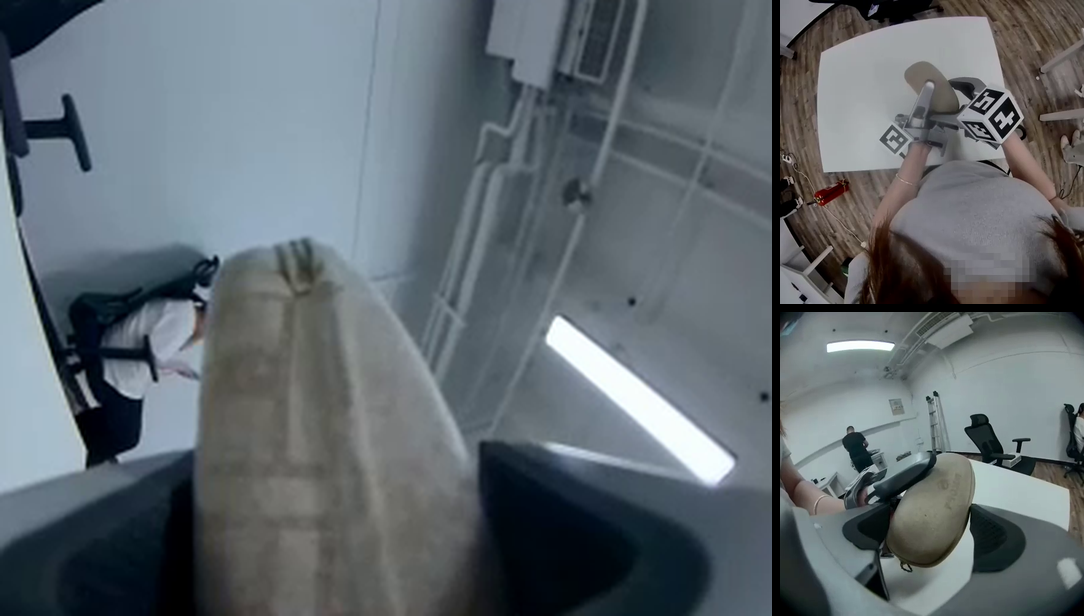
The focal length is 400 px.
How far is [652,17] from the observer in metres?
1.696

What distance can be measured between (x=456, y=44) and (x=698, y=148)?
1476mm

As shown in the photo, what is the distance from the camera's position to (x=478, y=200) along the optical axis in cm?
237.8

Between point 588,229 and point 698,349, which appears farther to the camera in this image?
point 588,229

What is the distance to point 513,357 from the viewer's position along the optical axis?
135.64 inches

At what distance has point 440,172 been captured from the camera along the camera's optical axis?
2.682 meters

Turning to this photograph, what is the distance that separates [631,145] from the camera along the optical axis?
2125mm

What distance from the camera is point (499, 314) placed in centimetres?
318.0

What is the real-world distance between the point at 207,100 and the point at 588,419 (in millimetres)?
3395

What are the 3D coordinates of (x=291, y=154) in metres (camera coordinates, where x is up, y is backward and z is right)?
(0.838, -2.046, -0.511)

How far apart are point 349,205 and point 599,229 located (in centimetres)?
167.9

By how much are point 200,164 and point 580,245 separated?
2519mm

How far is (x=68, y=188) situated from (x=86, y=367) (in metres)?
0.896

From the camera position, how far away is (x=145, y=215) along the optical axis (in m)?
1.819

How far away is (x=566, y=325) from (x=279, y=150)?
1.816 meters

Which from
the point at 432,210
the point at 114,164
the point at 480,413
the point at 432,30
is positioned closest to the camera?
the point at 114,164

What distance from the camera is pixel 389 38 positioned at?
192.3cm

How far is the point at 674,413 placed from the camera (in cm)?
170.1

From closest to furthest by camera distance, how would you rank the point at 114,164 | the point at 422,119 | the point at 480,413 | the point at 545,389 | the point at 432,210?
the point at 114,164 → the point at 422,119 → the point at 432,210 → the point at 545,389 → the point at 480,413

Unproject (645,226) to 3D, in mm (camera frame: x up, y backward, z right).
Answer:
(466, -2297, 1617)

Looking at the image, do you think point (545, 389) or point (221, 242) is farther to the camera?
point (545, 389)

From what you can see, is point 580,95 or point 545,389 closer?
point 580,95

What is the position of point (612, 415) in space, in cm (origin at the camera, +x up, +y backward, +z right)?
(-83.3, -286.5, 168.6)
